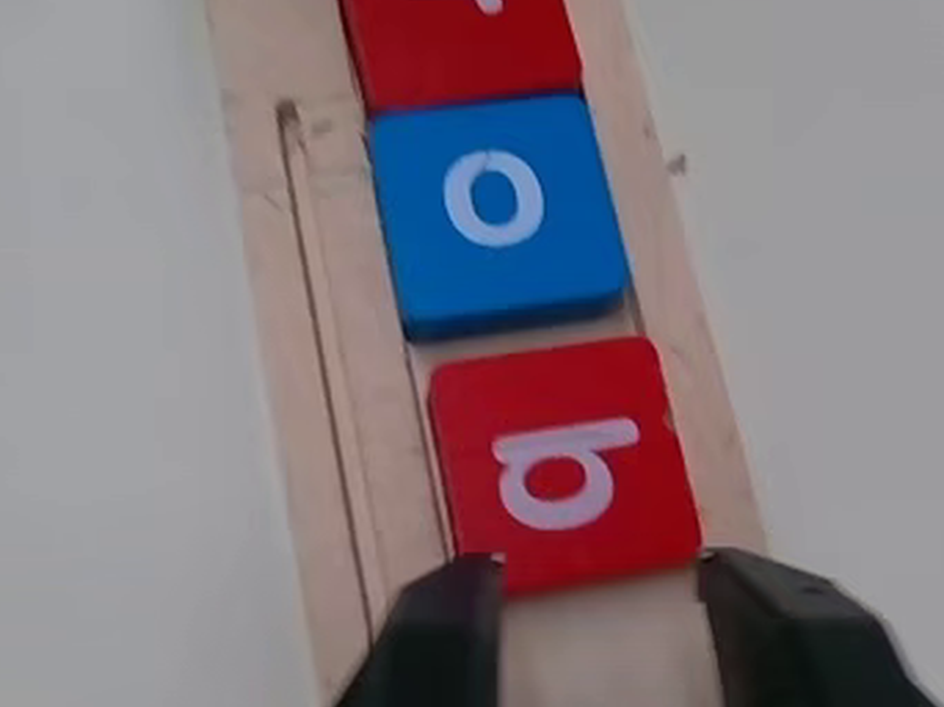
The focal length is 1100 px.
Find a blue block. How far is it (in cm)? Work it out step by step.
Position in the image: (498, 216)
Opposite edges: (386, 232), (609, 195)
Apparent span = sqrt((609 - 386)**2 + (232 - 195)**2) = 226 px
Actual span ~ 2.9 cm
Distance = focal length * actual span / apparent span = 1100 * 2.9 / 226 = 14.1 cm
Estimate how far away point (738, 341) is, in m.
0.147
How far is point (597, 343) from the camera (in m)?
0.131
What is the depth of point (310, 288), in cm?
13.9
